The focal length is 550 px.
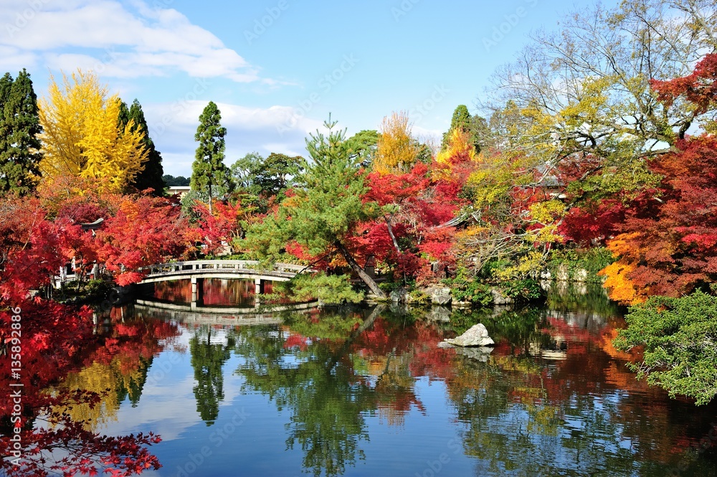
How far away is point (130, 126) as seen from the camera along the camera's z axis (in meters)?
32.7

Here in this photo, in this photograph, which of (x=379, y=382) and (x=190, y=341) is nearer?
(x=379, y=382)

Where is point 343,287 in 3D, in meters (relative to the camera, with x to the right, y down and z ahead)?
(-0.62, 2.05, 23.22)

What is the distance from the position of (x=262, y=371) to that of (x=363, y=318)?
801 centimetres

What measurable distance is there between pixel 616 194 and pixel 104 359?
1461 cm

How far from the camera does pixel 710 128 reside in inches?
475

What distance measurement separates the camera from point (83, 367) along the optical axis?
46.0ft

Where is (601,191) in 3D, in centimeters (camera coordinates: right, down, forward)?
(635, -122, 1440)

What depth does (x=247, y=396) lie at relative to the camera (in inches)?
479

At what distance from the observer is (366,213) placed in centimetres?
2206

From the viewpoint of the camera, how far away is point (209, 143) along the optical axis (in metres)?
34.3

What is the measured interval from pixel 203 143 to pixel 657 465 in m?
30.9

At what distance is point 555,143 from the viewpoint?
46.4ft

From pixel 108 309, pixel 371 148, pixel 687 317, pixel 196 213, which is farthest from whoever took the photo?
pixel 371 148

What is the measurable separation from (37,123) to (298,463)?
979 inches

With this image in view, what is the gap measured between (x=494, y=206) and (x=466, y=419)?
1303 cm

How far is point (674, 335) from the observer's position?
374 inches

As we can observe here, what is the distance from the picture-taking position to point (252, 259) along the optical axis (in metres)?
28.5

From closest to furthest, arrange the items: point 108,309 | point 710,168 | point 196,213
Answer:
point 710,168
point 108,309
point 196,213

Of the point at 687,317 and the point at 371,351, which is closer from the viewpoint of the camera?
the point at 687,317

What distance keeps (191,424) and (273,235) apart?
13.0 meters

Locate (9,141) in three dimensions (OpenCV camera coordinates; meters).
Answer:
(-16.49, -4.58, 26.09)
